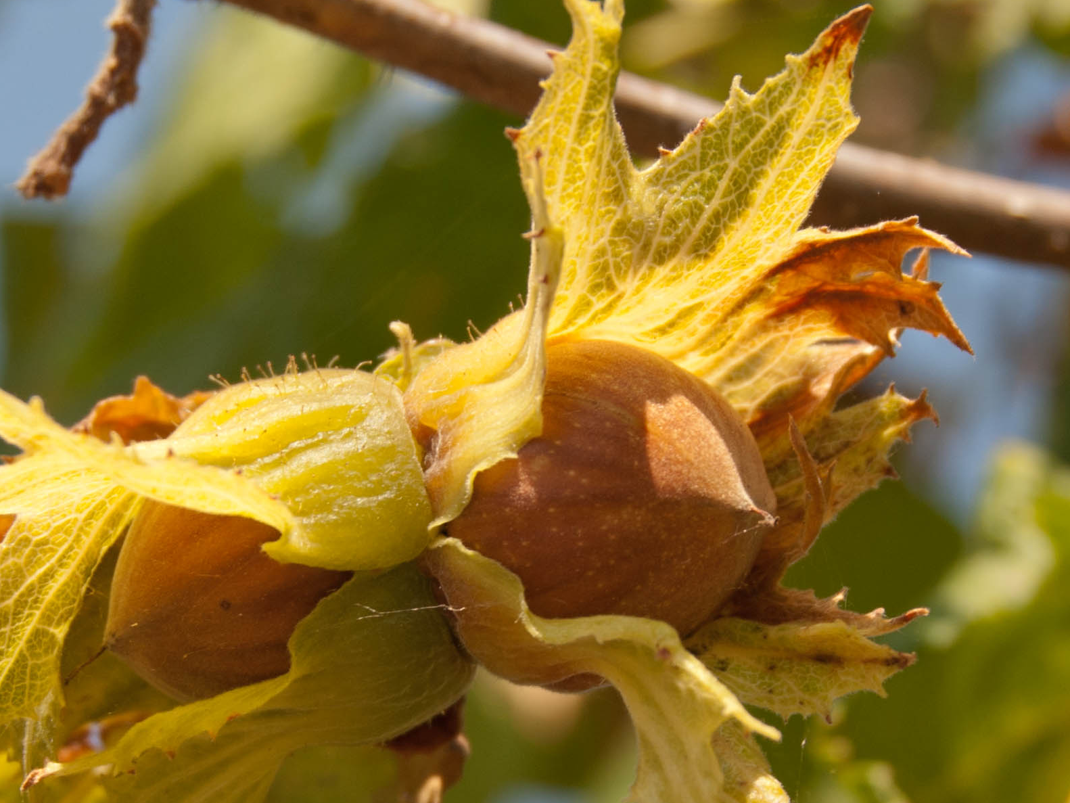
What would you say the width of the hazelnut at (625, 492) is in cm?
1.7 cm
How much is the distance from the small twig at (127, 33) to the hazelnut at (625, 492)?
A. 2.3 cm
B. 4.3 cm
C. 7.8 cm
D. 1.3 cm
B
